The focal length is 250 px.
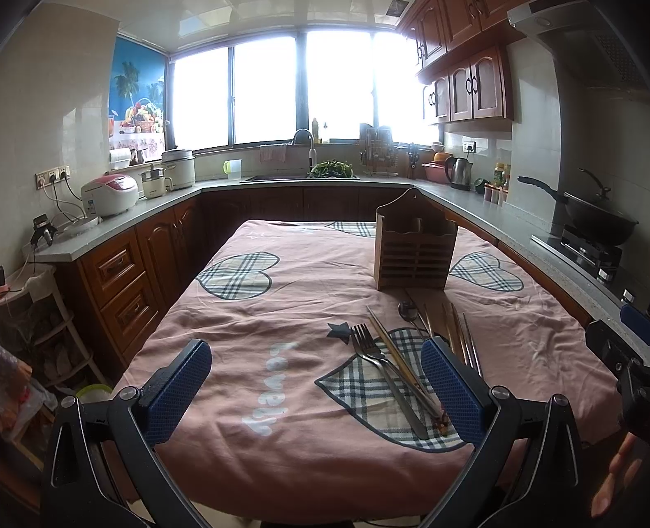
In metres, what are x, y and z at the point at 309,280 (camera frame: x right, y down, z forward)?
(-0.031, 0.032, 0.502)

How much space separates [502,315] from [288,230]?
63.7cm

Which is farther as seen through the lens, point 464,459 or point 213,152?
point 213,152

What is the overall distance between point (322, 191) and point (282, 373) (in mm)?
1402

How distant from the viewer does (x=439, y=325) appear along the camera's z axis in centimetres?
37.3

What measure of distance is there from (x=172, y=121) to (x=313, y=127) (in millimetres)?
1459

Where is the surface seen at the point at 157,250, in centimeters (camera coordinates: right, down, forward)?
(-87.1, -7.5, 112.1)

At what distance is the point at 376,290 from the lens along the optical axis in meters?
0.477

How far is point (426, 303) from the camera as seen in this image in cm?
43.0

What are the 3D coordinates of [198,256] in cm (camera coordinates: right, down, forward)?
(-84.6, -5.3, 156.1)

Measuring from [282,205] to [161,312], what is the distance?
38.92 inches

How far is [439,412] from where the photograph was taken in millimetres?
230

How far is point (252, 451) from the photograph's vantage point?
186mm

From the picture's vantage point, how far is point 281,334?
1.169ft

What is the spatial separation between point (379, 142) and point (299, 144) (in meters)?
0.652

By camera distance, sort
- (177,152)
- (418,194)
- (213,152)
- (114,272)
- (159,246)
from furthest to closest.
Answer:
(213,152), (177,152), (159,246), (114,272), (418,194)

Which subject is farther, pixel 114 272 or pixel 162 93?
pixel 162 93

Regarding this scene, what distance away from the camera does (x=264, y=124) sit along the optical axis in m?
2.033

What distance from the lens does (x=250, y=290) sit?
1.530ft

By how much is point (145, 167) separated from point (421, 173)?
224.5cm

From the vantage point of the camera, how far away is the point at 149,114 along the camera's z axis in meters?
1.630

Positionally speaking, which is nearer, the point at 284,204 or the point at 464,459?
the point at 464,459

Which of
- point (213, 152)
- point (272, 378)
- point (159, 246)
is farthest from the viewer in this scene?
point (213, 152)
